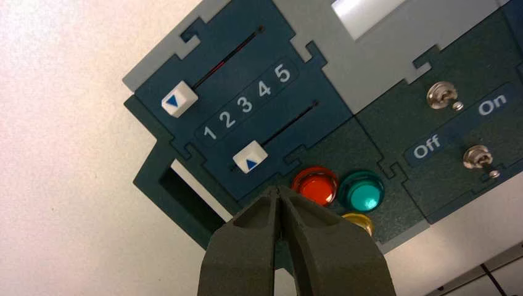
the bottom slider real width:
19 mm
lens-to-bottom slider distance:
165 mm
